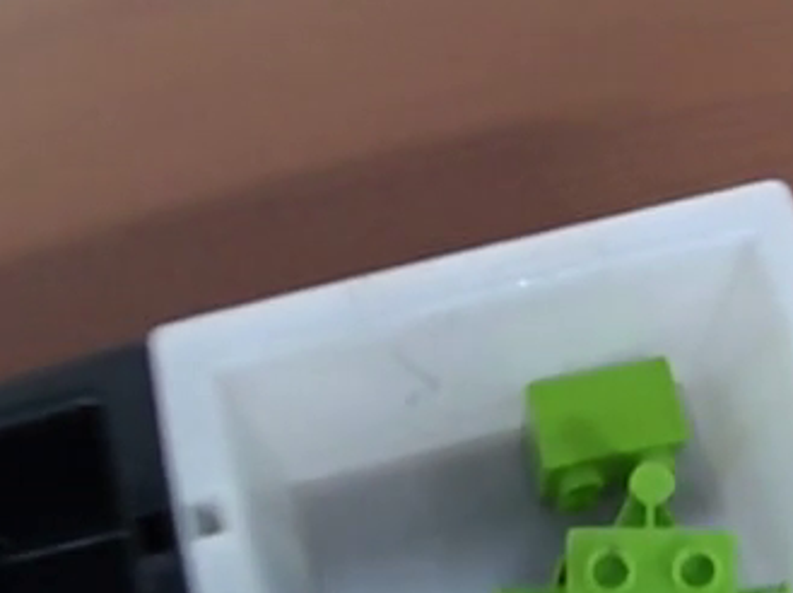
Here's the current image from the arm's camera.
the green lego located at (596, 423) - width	3.2 cm
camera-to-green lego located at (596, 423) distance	20.9 cm
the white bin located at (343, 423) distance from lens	20.2 cm
